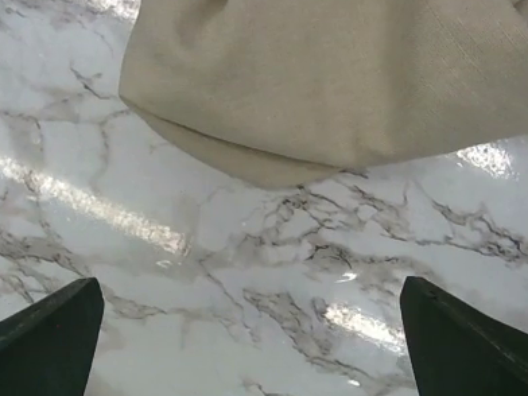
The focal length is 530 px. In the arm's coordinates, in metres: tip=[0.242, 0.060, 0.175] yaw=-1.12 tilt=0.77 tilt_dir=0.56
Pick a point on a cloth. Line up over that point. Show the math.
Cloth: pixel (322, 34)
Where the gripper would land: (290, 223)
Offset right in the picture: about 0.019 m
Offset up in the picture: about 0.099 m
Picture right, in the arm's axes = (cos(yaw), sin(yaw)) = (cos(-1.12), sin(-1.12)) = (0.436, -0.900)
Picture up, in the arm's axes = (-sin(yaw), cos(yaw)) = (0.900, 0.436)
Move = offset right * picture right + offset up * picture up = 0.019 * (0.436, -0.900) + 0.099 * (0.900, 0.436) = (0.097, 0.026) m
Target = tip + move = (0.242, 0.060) + (0.097, 0.026) = (0.339, 0.086) m
Distance to move = sqrt(0.097^2 + 0.026^2) = 0.100 m
Lined up to begin with (within 0.02 m)? 0.100 >= 0.02, so no
